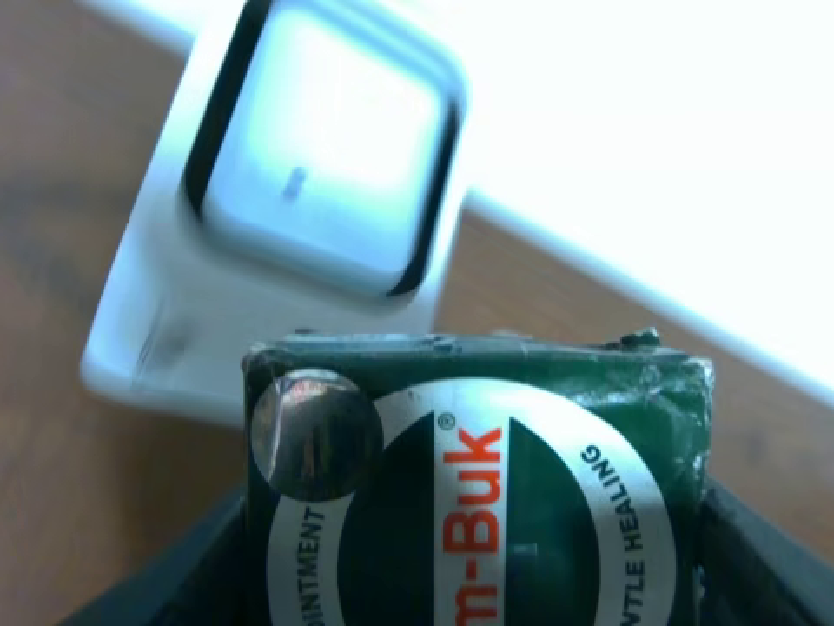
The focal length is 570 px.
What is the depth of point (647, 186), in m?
0.289
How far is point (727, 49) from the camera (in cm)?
22.3
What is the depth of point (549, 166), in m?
0.284
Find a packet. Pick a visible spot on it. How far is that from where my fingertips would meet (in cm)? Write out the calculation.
Where the fingertips would meet: pixel (455, 517), depth: about 9.5 cm
Packet: pixel (475, 480), depth: about 7.0 cm
Ahead = object depth - fingertip depth = 7.0 - 9.5 = -2.5 cm
Right of the fingertips: about 0.2 cm
Down from the fingertips: about -1.4 cm
Total distance = sqrt(ahead^2 + right^2 + down^2) = sqrt((-2.5)^2 + 0.2^2 + (-1.4)^2) = 2.9 cm
